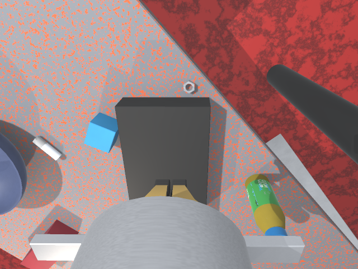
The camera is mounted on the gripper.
Prompt: How far back from the lens is the bottle at <265, 206> in centimeters? Leave out the unit.
Response: 34.9

Prompt: In this picture, how far from the camera is the nut at <186, 89> in centimeters? Leave out the unit.
Response: 34.9

Prompt: Work out how far the box at <165, 142> is from the camera's viewpoint. Give it in centimeters. Leave out the unit.
Response: 35.0

Prompt: Distance of the nut at <186, 89> relative to the battery at <47, 148> in centimeters? Leave out the unit.
Response: 26.5

Prompt: Please determine how far apart the box at <165, 142> and the spot at pixel <195, 15> are. Give it in centimeters. Leave out the unit.
Response: 71.4

Prompt: Please identify which of the spot at pixel <298, 152> and the battery at <47, 148> is nearest the camera.
Response: battery at <47, 148>

